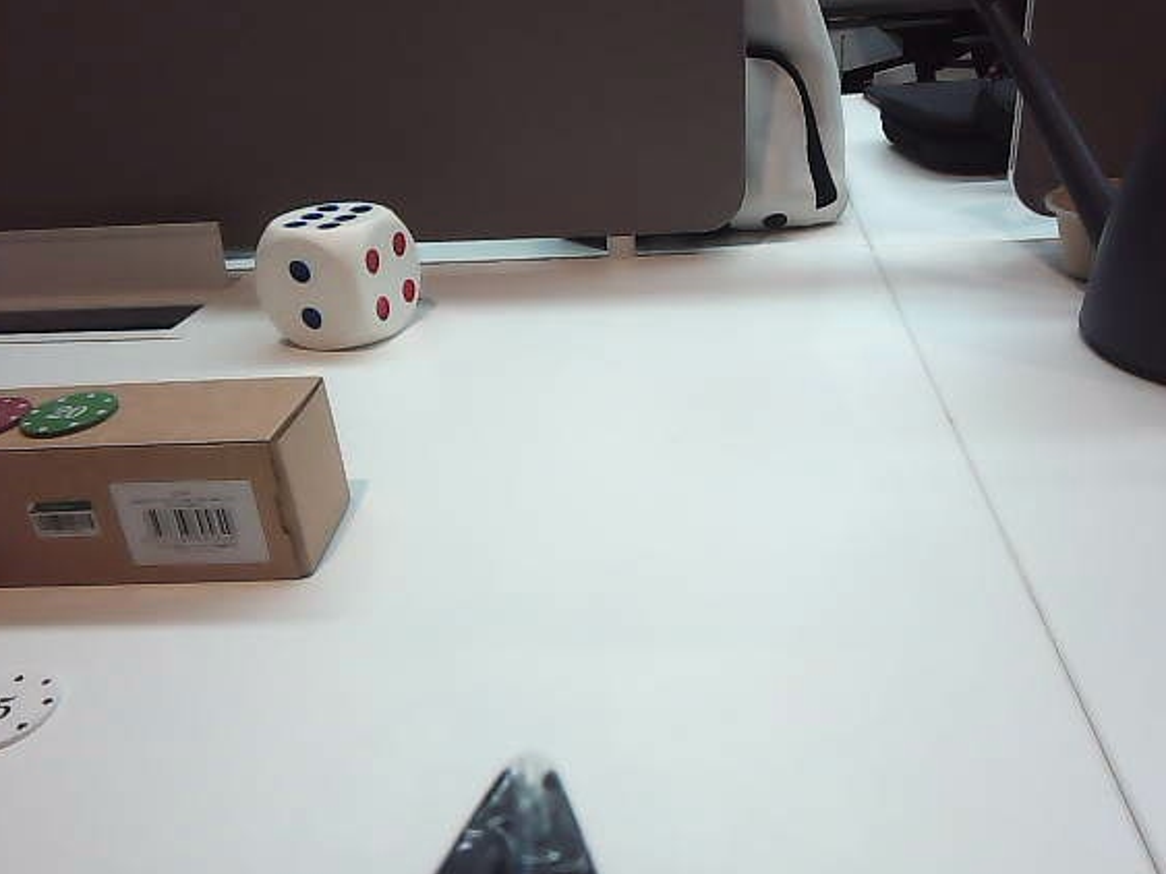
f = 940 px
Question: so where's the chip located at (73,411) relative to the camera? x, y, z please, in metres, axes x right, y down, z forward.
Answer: (-0.236, 0.002, 0.411)

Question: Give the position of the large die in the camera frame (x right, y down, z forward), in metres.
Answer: (-0.180, -0.092, 0.606)

